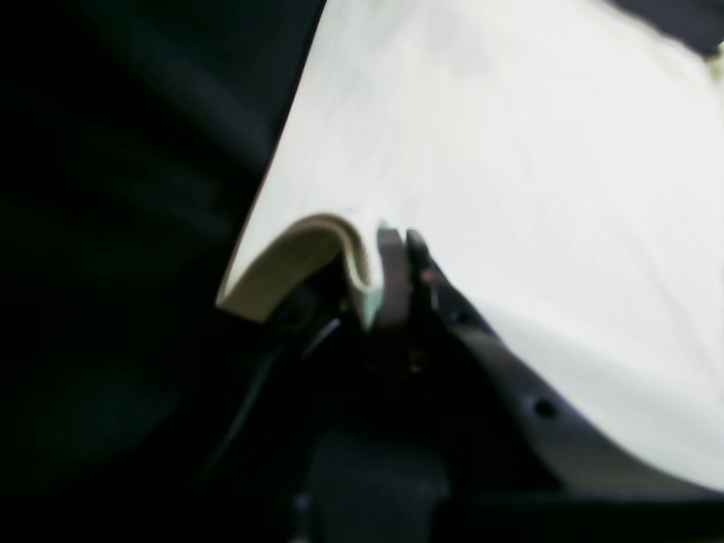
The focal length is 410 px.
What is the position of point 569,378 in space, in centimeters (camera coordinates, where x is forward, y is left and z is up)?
(23.0, -12.0, -6.2)

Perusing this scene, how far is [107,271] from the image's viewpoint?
0.181 meters

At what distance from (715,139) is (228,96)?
416mm

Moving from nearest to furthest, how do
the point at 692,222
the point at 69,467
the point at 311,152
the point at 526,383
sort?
1. the point at 526,383
2. the point at 69,467
3. the point at 311,152
4. the point at 692,222

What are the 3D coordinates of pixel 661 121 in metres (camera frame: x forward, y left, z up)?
(0.336, -0.256, 0.129)

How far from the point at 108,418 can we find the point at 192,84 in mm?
158

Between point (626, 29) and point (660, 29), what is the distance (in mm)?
54

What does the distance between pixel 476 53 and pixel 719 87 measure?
0.952 feet

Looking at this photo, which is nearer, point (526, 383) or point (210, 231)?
point (526, 383)

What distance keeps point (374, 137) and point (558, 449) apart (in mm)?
213

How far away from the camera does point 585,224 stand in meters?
0.271

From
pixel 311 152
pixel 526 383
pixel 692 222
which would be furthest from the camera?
pixel 692 222

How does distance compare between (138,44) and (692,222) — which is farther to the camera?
(692,222)

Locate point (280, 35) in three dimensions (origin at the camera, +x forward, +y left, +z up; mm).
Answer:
(246, 48, 139)

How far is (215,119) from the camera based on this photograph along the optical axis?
21.0 cm

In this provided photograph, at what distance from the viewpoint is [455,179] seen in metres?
0.248

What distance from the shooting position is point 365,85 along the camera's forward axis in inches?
9.86

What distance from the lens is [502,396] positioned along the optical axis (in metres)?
0.064

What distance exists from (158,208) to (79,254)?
0.122ft

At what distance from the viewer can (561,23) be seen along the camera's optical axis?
333 millimetres

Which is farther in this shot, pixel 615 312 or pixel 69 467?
pixel 615 312

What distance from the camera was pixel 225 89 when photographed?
0.727 feet

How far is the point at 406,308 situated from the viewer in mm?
98
